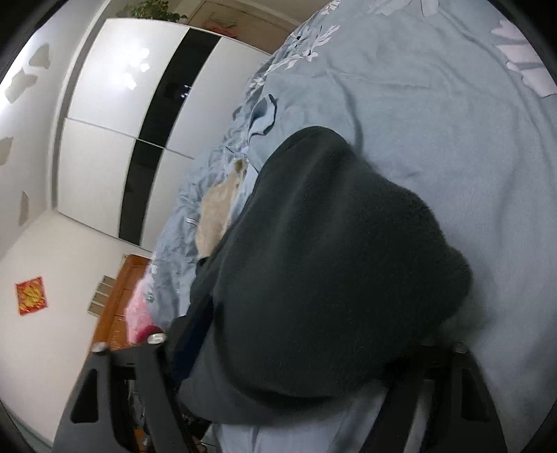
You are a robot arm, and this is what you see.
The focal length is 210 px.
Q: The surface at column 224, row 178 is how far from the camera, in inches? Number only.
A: 23.1
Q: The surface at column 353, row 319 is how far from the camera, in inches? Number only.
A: 2.9
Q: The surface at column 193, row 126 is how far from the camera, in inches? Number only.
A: 56.9
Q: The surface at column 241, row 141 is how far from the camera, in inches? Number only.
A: 23.1
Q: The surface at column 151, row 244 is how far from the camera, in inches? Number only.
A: 77.7
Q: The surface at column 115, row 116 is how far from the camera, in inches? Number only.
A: 47.0
